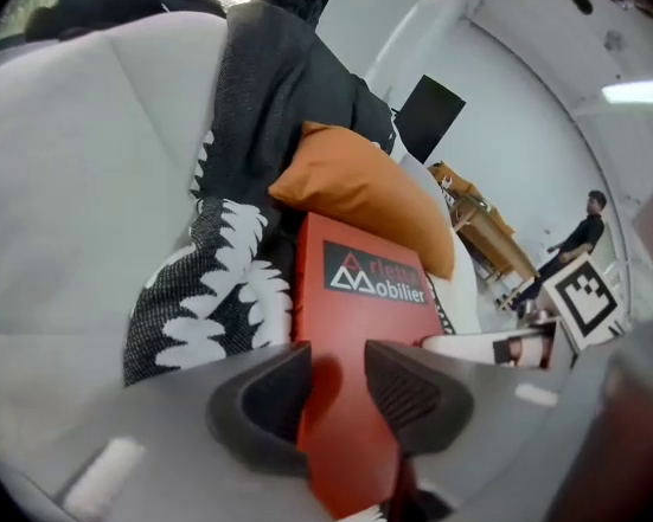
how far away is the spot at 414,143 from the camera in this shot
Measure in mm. about 1134mm
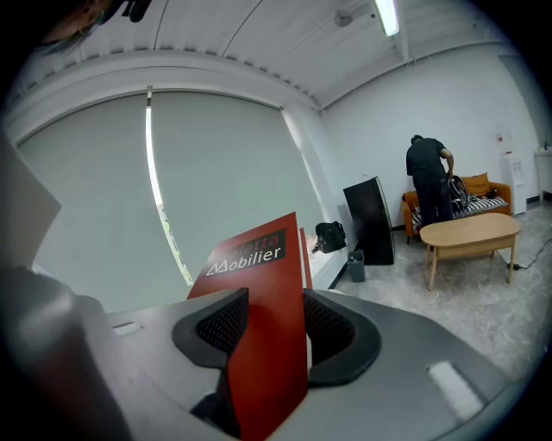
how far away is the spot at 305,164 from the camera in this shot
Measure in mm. about 1741mm
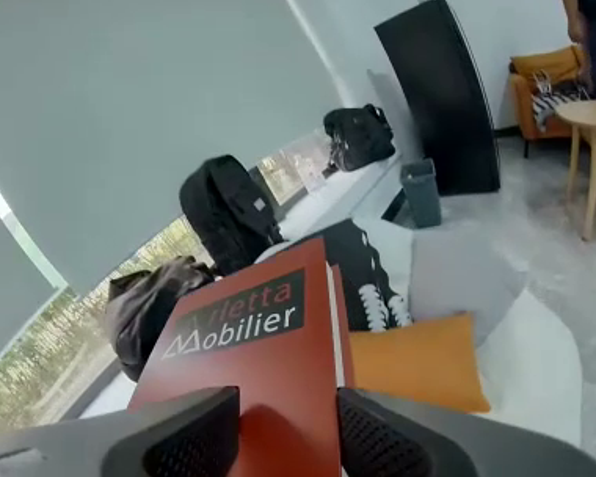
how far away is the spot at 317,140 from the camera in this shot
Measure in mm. about 1394mm
